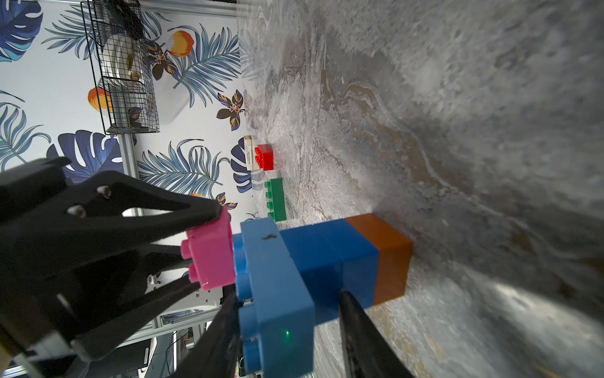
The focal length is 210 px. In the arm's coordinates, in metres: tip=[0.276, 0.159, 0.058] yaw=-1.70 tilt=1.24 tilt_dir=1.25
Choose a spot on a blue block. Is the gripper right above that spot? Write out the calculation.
Blue block: pixel (326, 258)
Going straight down, the gripper lands at: (396, 276)
Offset right in the picture: about 0.003 m
Offset up in the picture: about 0.022 m
Picture right, in the arm's axes = (cos(yaw), sin(yaw)) = (cos(-1.70), sin(-1.70)) = (-0.129, -0.992)
Picture up, in the arm's axes = (-sin(yaw), cos(yaw)) = (0.992, -0.129)
Move = offset right * picture right + offset up * picture up = 0.003 * (-0.129, -0.992) + 0.022 * (0.992, -0.129) = (0.021, -0.006) m
Target = tip + move = (0.276, 0.159) + (0.021, -0.006) = (0.297, 0.153) m
Distance to move = sqrt(0.021^2 + (-0.006)^2) = 0.022 m
Lined up (within 0.02 m)? 0.022 >= 0.02, so no
